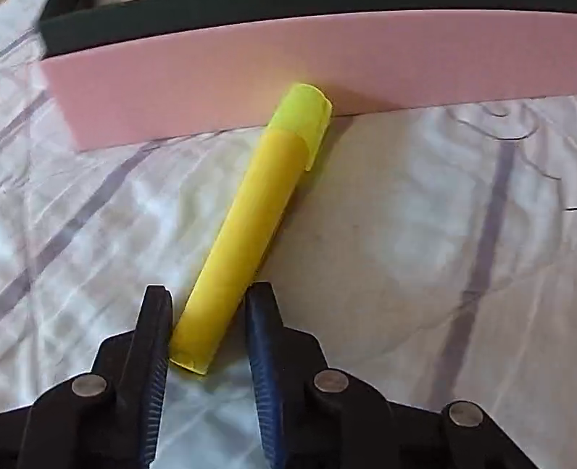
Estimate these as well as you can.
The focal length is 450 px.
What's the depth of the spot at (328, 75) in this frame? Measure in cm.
Maybe 15.7 cm.
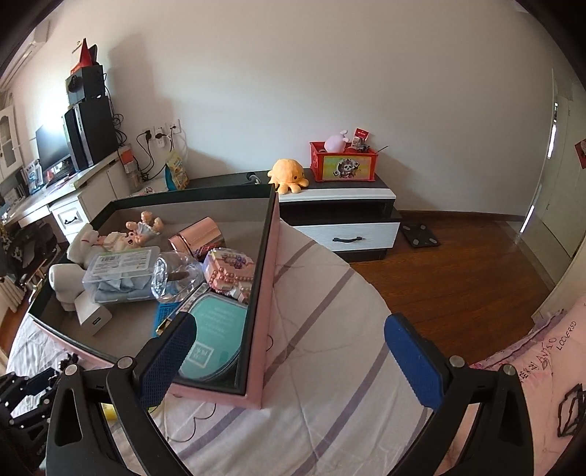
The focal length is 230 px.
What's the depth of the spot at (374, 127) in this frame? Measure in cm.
Maybe 112.9 cm.
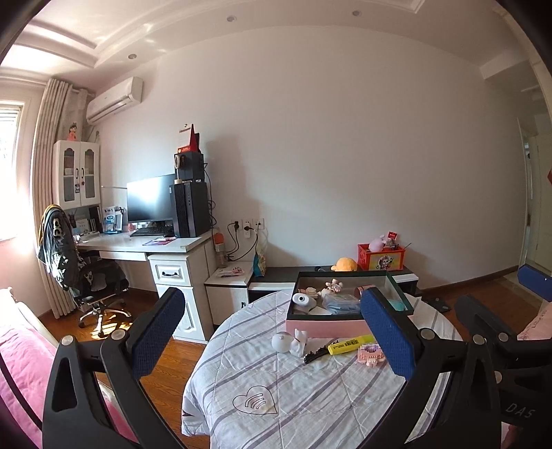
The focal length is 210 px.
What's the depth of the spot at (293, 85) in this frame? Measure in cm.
Maybe 144.4 cm.
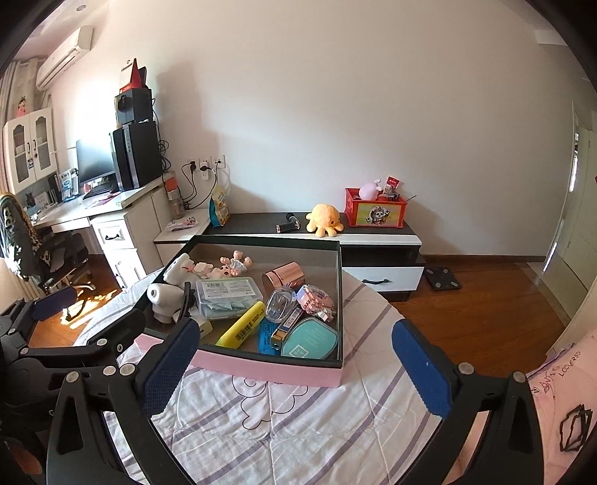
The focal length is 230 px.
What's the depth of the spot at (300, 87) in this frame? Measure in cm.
Maybe 104.1 cm.
